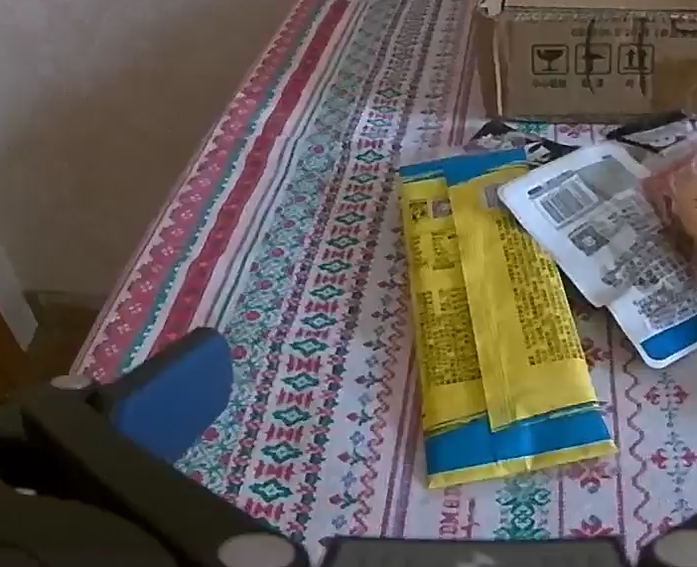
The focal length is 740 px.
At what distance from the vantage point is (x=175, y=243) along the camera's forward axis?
0.394 metres

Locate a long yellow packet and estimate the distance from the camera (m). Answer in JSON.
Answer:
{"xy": [491, 328], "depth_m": 0.296}

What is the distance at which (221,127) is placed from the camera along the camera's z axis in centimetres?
47.0

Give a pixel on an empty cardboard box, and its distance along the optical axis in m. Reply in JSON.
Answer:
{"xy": [682, 49], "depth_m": 0.362}

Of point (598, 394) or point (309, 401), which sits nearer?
point (598, 394)

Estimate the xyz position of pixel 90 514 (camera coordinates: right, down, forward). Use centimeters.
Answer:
(-2.7, 2.4, 7.1)

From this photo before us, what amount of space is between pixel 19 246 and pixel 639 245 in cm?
95.3

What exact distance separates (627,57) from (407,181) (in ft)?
0.470

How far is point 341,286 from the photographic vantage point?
35.2 centimetres

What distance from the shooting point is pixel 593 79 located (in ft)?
1.282

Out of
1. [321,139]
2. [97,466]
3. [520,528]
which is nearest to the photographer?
[97,466]

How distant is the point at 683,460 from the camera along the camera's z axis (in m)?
0.251

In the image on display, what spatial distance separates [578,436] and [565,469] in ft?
0.044

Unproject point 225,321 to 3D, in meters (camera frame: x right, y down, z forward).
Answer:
(-0.058, 0.018, 0.346)

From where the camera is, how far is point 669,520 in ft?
0.772

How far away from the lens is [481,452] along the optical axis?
267 mm

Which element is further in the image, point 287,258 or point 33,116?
point 33,116

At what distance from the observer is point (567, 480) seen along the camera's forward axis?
25.7cm

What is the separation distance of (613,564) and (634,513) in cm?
20.3

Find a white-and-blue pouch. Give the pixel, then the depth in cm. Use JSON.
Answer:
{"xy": [613, 248], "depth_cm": 31.0}

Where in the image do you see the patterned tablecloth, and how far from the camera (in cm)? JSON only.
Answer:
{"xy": [305, 210], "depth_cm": 39.8}
